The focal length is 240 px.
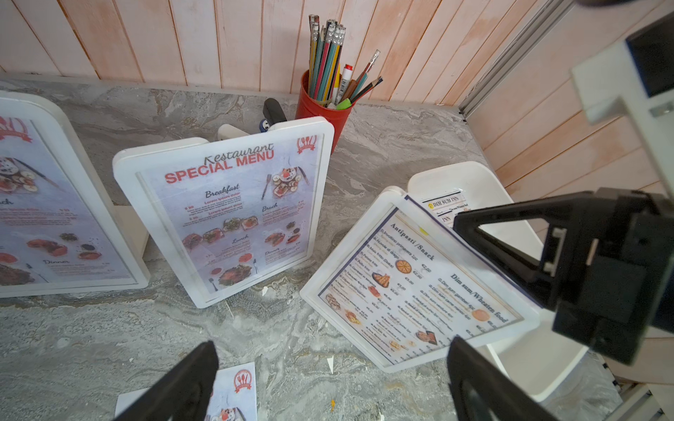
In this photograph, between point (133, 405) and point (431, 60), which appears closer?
point (133, 405)

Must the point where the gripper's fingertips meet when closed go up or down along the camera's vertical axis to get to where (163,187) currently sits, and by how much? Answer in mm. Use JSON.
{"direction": "up", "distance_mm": 68}

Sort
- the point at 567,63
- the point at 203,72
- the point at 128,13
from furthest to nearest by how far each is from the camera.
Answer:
the point at 567,63 → the point at 203,72 → the point at 128,13

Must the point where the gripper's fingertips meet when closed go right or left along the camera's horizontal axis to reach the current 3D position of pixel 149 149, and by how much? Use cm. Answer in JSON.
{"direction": "left", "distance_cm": 11.6}

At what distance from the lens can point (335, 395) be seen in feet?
1.01

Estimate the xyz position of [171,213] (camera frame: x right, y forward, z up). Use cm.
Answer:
(-12.4, 18.4, 0.1)

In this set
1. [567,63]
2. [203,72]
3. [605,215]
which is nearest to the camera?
[605,215]

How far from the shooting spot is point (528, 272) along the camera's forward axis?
0.16 m

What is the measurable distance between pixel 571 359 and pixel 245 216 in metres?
0.50

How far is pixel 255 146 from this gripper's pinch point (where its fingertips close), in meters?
0.15

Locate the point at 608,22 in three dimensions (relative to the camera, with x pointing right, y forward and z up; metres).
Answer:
(0.547, 0.466, 0.357)

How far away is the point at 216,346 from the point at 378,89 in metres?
0.60

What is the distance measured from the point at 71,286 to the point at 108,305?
0.133 ft

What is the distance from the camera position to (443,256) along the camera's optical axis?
19.9 centimetres

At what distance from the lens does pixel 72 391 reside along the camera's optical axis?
0.24 meters

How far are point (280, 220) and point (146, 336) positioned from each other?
205mm

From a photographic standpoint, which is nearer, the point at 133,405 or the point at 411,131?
the point at 133,405

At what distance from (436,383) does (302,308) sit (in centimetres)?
22.7

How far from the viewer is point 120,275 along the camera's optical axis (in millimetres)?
267

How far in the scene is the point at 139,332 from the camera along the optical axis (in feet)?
0.91

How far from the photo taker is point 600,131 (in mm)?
493

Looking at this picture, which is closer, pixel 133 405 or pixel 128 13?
pixel 133 405

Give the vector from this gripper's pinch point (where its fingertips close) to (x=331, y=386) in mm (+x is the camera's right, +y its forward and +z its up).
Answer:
(0, 216, -161)

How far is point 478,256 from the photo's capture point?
0.602 ft

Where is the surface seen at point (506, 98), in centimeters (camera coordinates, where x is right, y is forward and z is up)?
(47.2, 63.7, 29.6)

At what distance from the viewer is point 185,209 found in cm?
18.9

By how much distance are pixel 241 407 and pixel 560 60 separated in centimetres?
86.1
